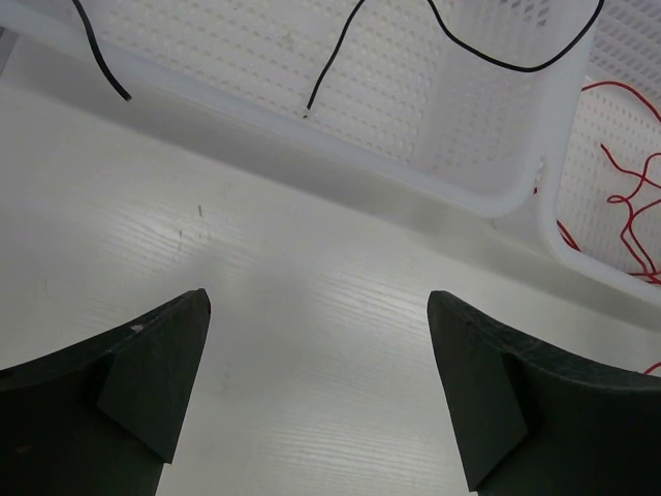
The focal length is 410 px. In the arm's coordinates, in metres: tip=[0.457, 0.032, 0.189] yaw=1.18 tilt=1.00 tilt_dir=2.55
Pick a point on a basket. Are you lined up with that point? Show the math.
Basket: at (411, 111)
Spot straight below the gripper: (259, 292)
Offset right in the image ≈ 0.129 m
Offset up in the image ≈ 0.157 m
Image right, in the arm's axes = (cos(yaw), sin(yaw)) = (cos(1.18), sin(1.18)) = (0.381, 0.925)
Image up, in the arm's axes = (-sin(yaw), cos(yaw)) = (-0.925, 0.381)
Move = offset right · image right + offset up · image up = 0.129 · (0.381, 0.925) + 0.157 · (-0.925, 0.381) = (-0.096, 0.179) m
New position = tip + move = (0.457, 0.032) + (-0.096, 0.179) = (0.361, 0.211) m
Length of the move = √((-0.096)² + 0.179²) = 0.203 m
Lined up (within 0.02 m)? 0.203 ≥ 0.02, so no
